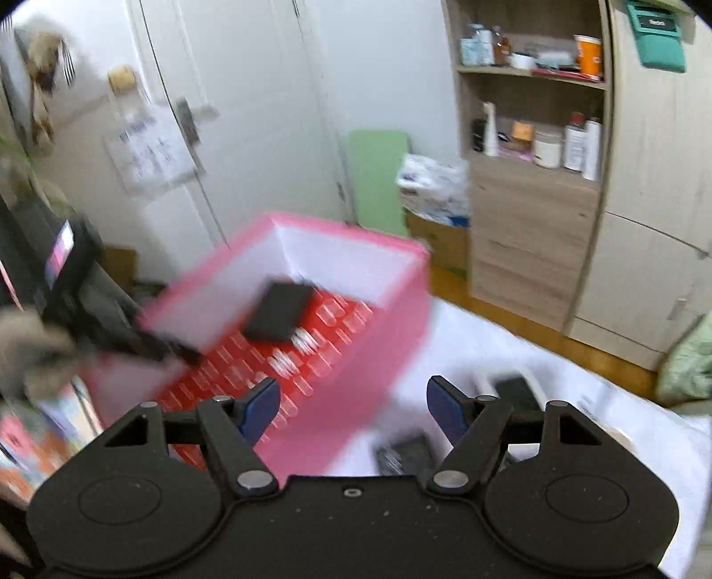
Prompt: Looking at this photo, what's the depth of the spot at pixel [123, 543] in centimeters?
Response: 3.3cm

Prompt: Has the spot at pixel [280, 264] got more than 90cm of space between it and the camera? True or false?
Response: false

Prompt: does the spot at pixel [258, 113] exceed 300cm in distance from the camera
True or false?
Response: false

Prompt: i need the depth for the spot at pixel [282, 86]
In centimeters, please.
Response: 128.2cm

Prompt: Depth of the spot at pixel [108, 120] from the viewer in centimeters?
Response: 79.6cm

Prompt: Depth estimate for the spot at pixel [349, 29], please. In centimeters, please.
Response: 113.8cm

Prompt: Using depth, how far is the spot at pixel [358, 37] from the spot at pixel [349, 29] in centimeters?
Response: 6.7cm

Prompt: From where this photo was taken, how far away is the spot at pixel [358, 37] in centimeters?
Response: 114.9cm

